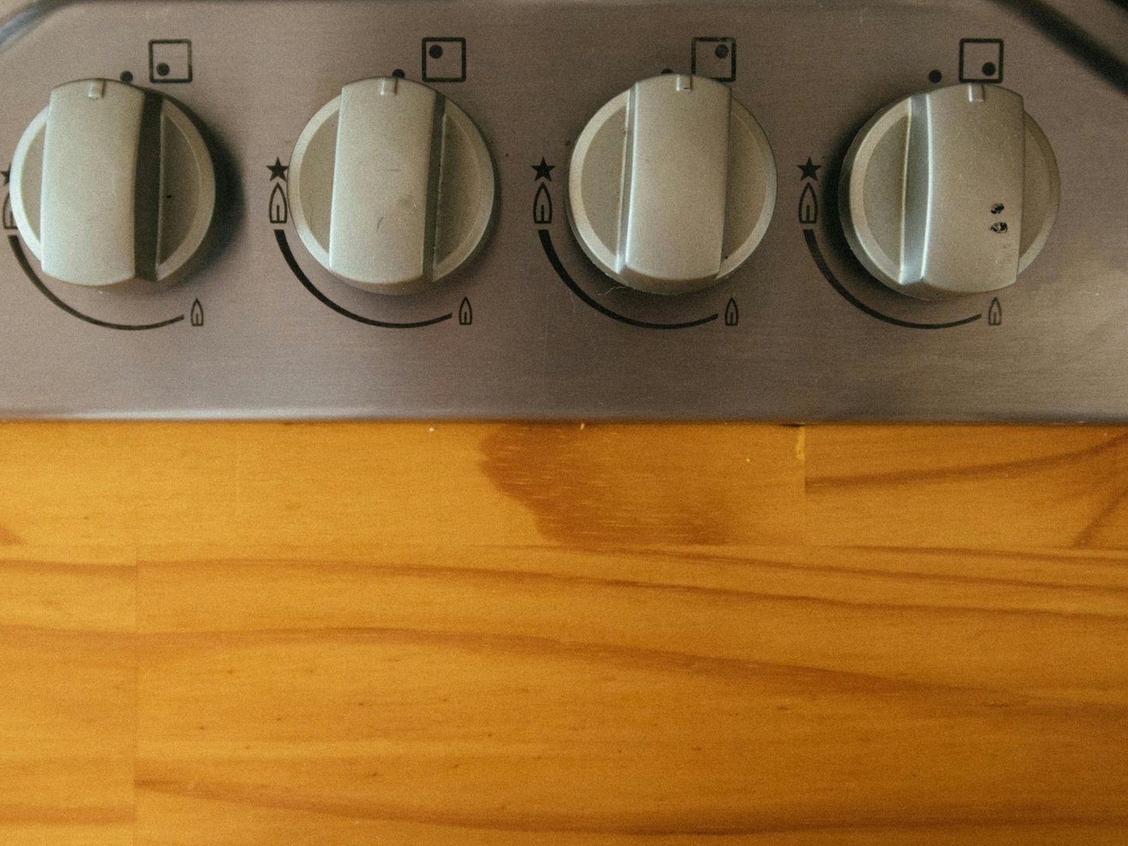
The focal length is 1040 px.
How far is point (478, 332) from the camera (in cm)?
22.1
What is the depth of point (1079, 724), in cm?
22.6
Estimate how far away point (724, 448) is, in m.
0.23
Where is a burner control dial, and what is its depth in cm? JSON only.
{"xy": [671, 186], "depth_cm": 19.5}
